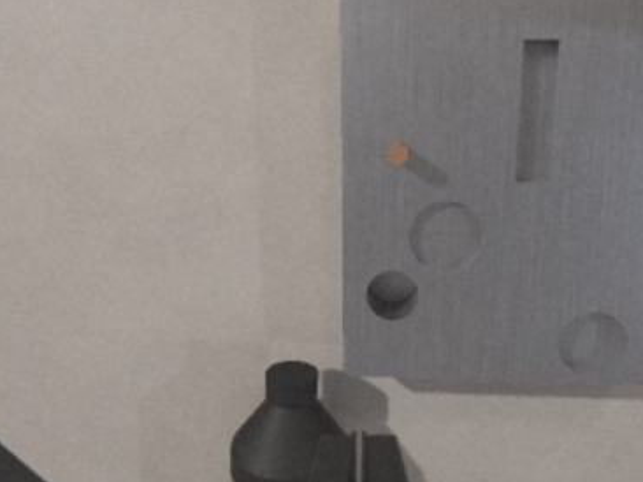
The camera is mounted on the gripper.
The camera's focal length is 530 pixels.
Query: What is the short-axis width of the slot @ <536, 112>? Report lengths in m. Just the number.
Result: 0.017
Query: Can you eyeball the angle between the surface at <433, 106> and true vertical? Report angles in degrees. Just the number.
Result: 90
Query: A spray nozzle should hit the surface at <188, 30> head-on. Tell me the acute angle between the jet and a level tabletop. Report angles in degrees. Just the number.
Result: 90
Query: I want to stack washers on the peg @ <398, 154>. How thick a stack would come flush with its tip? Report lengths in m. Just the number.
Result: 0.020
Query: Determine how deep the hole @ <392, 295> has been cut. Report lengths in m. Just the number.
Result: 0.029
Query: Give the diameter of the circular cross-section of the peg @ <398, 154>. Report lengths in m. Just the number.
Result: 0.009
